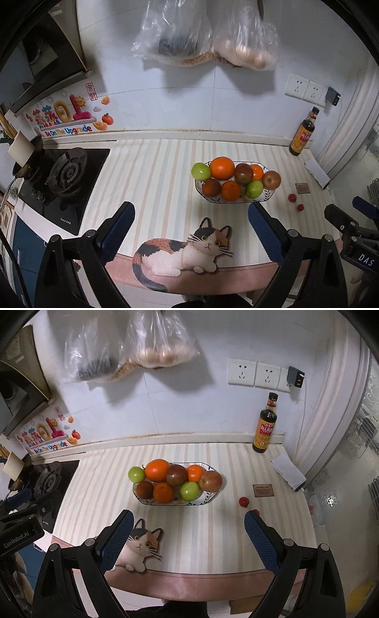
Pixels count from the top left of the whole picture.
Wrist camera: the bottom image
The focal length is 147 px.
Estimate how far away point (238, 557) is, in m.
0.322
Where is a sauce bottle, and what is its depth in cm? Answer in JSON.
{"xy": [264, 428], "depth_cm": 44.2}
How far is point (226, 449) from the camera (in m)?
0.553
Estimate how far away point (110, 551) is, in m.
0.068
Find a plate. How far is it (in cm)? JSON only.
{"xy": [208, 497], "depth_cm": 41.7}
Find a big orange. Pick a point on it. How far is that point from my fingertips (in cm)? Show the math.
Where the fingertips would meet: pixel (189, 511), depth ≈ 12.9 cm
Big orange: pixel (157, 470), depth ≈ 42.7 cm
Forward = object depth - fingertip depth = 42.7 - 12.9 = 29.8 cm
Right of the fingertips ≈ -9.3 cm
Down from the fingertips ≈ -3.9 cm
Distance = sqrt(forward^2 + right^2 + down^2) = sqrt(29.8^2 + (-9.3)^2 + (-3.9)^2) = 31.5 cm
